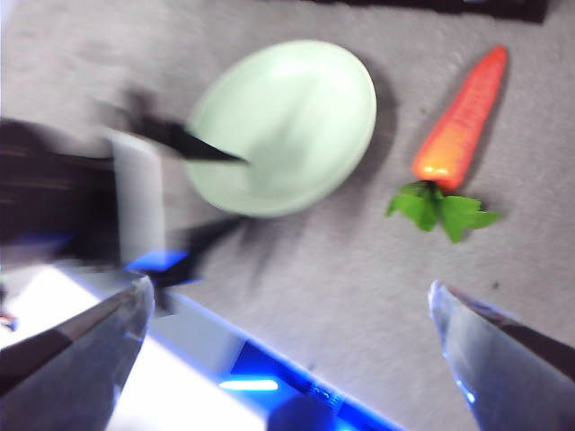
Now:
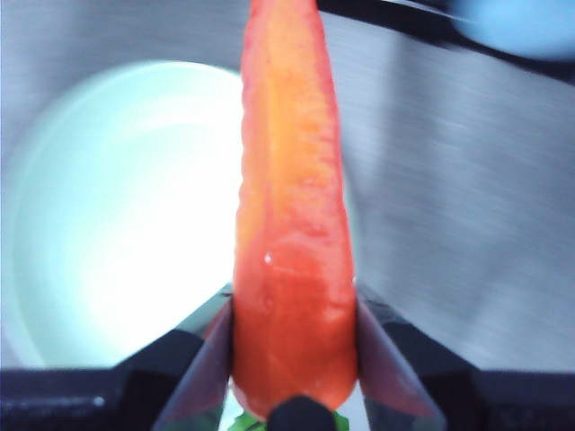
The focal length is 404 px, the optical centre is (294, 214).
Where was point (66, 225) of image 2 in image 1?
[228, 138]
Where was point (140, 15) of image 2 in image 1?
[270, 25]
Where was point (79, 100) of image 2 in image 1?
[239, 68]
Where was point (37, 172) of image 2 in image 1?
[213, 113]
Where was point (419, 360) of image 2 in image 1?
on the gripper
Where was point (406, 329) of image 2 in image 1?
on the gripper
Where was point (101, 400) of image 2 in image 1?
on the gripper
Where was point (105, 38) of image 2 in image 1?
[251, 40]
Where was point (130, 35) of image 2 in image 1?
[264, 36]
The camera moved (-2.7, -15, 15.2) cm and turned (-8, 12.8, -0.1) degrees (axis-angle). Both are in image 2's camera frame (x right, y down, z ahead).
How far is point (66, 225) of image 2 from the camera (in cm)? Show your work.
Same point in image 1: (228, 138)
Lens distortion: small
With the camera's turn undone = (228, 138) rotated by (8, -12.8, 0.1) degrees = (126, 70)
Parallax in y = 70 - 225 = -155 px
Pixels from centre = 70 - 214 = -144 px
Depth = (focal length * move down - pixels from centre * move ahead) / parallax = (404 * (-15) - (-144) * 15.2) / (-155) = (-6060 - (-2188.8)) / (-155) = -3871.2 / (-155) = 25.0 cm
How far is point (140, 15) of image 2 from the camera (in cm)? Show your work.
Same point in image 1: (270, 25)
Lens distortion: small
With the camera's turn undone = (270, 25) rotated by (8, -12.8, 0.1) degrees = (171, -59)
Parallax in y = -59 - 15 = -74 px
Pixels from centre = -59 - 214 = -273 px
Depth = (focal length * move down - pixels from centre * move ahead) / parallax = (404 * (-15) - (-273) * 15.2) / (-74) = (-6060 - (-4149.6)) / (-74) = -1910.4 / (-74) = 25.8 cm
